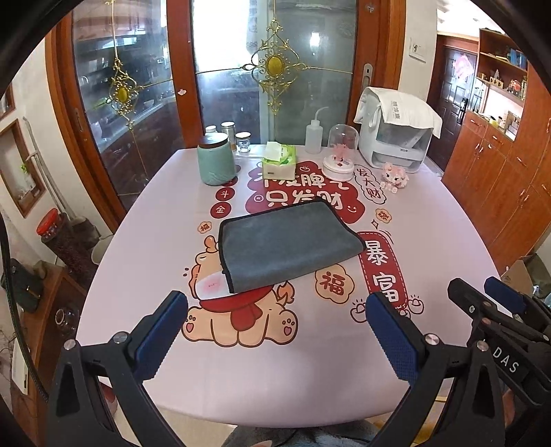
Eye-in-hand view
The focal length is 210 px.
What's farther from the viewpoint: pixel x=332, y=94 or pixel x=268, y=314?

Pixel x=332, y=94.

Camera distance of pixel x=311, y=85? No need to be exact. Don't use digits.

Sixty-seven centimetres.

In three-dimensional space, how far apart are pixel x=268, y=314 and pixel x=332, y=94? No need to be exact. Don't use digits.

Eighty-one centimetres.

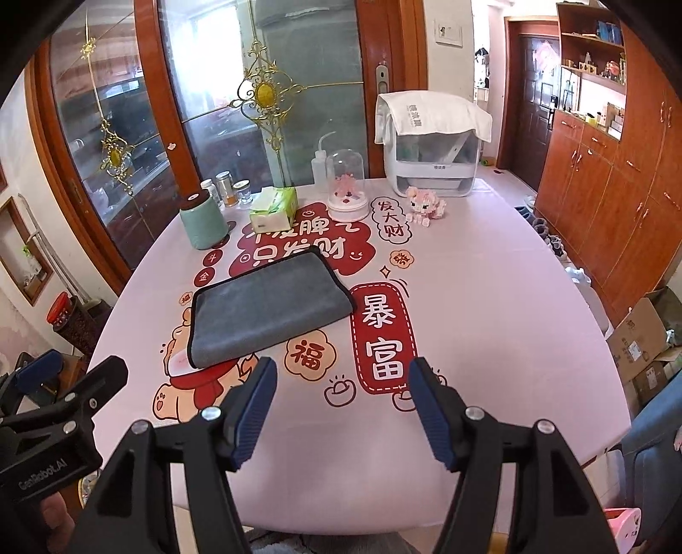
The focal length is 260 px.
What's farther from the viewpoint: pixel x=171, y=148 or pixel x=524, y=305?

Pixel x=171, y=148.

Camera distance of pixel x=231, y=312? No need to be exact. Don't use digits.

Forty-six centimetres.

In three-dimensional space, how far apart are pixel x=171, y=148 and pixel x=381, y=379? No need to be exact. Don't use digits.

Ninety-five centimetres.

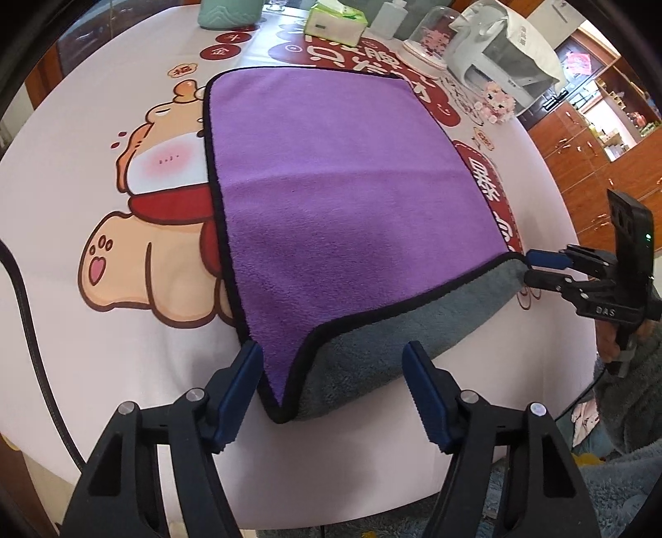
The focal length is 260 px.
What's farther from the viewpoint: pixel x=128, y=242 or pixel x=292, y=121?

Pixel x=292, y=121.

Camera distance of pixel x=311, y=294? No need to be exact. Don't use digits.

Fifteen centimetres.

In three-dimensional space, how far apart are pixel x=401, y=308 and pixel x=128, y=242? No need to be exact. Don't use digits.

Nineteen centimetres.

